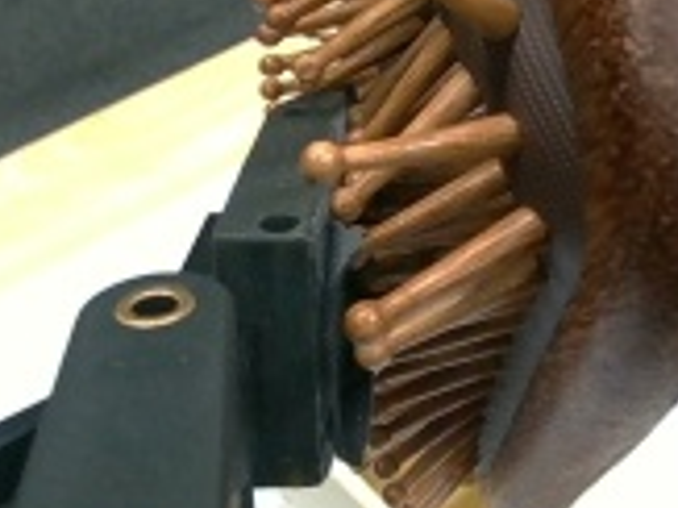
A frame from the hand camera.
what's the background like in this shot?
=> There's a pale, yellowish-white surface with a dark grey area at the top left.
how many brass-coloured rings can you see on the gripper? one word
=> One
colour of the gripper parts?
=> Black or very dark grey
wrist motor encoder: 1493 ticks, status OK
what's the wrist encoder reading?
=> The wrist motor encoder reads 1493 ticks.
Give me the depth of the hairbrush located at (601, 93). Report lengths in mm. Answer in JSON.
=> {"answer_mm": 68}
